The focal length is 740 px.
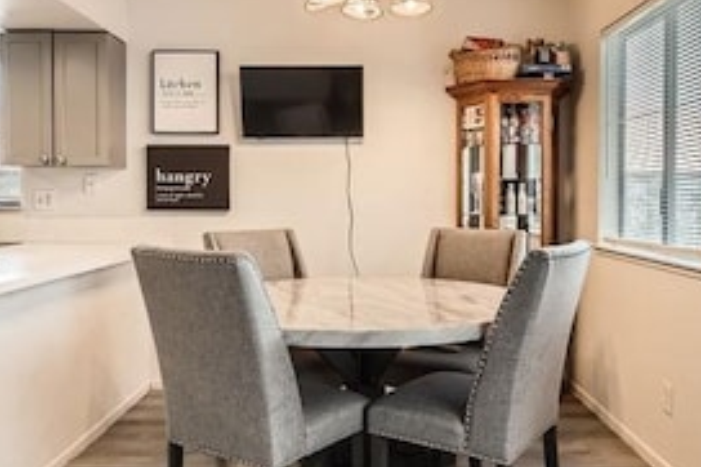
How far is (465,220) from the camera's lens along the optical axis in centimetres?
419

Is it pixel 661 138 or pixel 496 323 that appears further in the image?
pixel 661 138

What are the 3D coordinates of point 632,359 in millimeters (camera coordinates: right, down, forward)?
(1279, 566, 3356)

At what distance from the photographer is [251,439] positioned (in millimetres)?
2189

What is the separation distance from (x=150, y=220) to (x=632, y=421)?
2.77 meters

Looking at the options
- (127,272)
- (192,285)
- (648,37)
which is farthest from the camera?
(127,272)

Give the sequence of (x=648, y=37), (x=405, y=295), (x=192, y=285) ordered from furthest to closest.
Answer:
(x=648, y=37)
(x=405, y=295)
(x=192, y=285)

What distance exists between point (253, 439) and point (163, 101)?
8.55 ft

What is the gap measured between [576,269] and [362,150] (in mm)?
2206

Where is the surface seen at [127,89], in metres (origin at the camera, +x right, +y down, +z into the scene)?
(-1.29, -0.85, 4.29)

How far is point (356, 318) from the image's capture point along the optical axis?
2293 mm

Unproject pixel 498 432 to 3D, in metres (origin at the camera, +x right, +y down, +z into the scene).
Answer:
(0.44, 0.58, 2.21)

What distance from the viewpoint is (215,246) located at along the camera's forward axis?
3.39 meters

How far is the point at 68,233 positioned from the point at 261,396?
2600 mm

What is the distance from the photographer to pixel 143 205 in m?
4.31

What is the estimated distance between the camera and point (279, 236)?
12.3ft

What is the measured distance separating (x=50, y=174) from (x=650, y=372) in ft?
11.0

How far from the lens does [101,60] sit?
13.1 feet

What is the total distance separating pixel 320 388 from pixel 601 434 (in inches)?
66.3

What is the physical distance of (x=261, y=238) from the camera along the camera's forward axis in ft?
12.1

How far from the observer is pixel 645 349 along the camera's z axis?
3.21 m

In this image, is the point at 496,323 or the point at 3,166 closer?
the point at 496,323

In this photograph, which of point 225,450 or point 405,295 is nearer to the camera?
point 225,450
